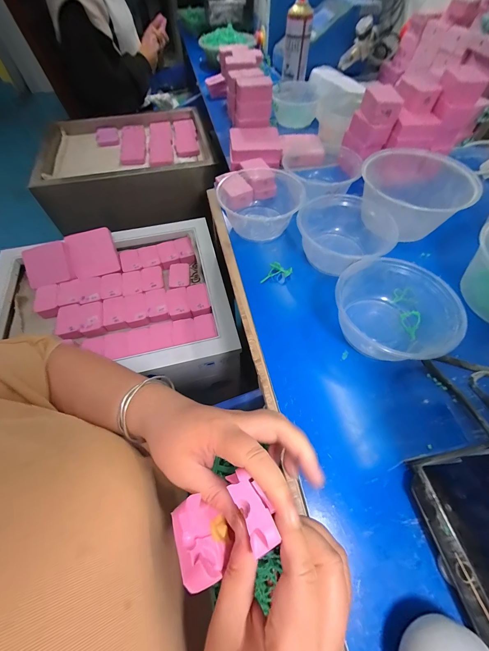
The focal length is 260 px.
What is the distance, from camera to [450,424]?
27.6 cm

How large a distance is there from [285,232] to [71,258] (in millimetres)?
491

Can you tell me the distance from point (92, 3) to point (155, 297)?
32.55 inches

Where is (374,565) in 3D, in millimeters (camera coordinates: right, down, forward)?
(111, 205, 219)

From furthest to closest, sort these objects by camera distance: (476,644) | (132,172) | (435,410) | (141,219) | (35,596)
(141,219) > (132,172) > (435,410) > (476,644) > (35,596)

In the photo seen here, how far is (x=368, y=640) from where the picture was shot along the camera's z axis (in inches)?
7.68

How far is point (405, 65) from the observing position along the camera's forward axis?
718 mm

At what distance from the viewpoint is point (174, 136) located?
0.864 metres

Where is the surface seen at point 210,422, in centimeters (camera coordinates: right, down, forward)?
(-2.6, 7.3, 19.3)

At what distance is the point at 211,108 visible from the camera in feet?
2.410

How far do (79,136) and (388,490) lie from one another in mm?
1213

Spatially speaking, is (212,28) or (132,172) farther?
(212,28)

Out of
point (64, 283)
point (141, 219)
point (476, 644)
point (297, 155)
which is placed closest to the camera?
point (476, 644)

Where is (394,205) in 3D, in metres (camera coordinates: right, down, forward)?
(0.208, -0.167, 0.356)

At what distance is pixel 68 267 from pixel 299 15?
825 mm

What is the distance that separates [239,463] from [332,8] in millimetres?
1207

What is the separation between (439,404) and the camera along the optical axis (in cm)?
28.8

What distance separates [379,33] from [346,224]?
702mm

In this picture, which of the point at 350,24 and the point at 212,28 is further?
the point at 212,28

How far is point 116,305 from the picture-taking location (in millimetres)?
564

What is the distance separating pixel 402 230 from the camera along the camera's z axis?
1.250ft

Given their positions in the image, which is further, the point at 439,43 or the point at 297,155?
the point at 439,43

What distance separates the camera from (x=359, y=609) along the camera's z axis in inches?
8.03
